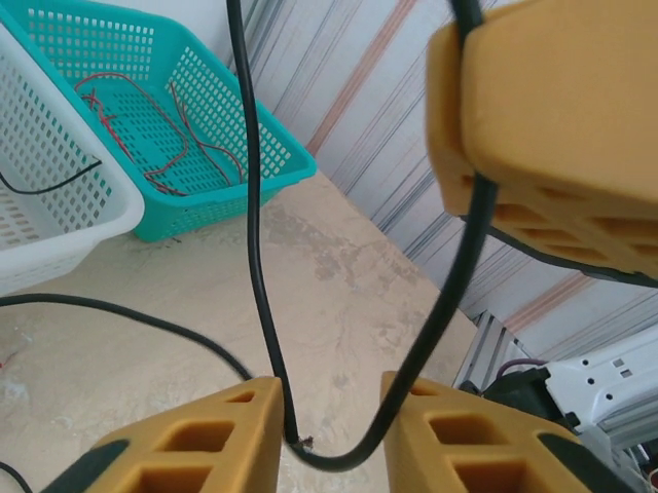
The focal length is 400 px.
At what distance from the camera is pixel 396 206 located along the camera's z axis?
78.8 centimetres

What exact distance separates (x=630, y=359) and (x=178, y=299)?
449 millimetres

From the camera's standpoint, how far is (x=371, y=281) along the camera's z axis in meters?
0.626

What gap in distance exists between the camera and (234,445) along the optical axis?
0.205 feet

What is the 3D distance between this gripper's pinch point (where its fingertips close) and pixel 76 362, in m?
0.326

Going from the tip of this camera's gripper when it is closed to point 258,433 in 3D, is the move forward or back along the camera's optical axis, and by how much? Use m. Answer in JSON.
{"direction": "back", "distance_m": 0.027}

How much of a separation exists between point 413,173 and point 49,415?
64.2 centimetres

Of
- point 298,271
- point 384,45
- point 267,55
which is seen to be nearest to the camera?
point 298,271

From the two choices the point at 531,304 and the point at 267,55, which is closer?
the point at 531,304

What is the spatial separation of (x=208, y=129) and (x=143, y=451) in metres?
0.617

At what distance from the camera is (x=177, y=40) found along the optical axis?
613 mm

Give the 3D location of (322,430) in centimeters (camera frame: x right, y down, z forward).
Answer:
(-0.3, 19.4, 41.4)

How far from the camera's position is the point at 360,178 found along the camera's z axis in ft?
2.655

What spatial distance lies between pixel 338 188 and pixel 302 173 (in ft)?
1.080

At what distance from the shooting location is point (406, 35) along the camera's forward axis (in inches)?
26.83

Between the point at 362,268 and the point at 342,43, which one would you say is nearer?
the point at 362,268

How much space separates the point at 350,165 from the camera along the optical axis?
81.3cm

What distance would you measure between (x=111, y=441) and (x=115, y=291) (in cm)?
37.2

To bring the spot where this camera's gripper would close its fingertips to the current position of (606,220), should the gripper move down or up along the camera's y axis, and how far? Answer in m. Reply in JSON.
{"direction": "up", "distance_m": 0.037}

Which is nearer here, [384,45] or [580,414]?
[580,414]

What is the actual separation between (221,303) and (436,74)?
431 mm

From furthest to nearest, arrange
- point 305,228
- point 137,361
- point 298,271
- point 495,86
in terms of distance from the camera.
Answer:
point 305,228 > point 298,271 > point 137,361 > point 495,86

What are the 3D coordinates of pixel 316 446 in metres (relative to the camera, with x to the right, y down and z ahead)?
(-0.009, 0.202, 0.398)

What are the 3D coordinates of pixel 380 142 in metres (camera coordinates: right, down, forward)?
(0.107, -0.194, 0.764)

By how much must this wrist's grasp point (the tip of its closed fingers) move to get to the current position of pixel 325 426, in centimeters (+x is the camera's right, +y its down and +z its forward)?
(0.0, 15.8, 32.6)

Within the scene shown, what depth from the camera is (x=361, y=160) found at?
79.6cm

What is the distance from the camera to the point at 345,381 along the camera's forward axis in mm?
472
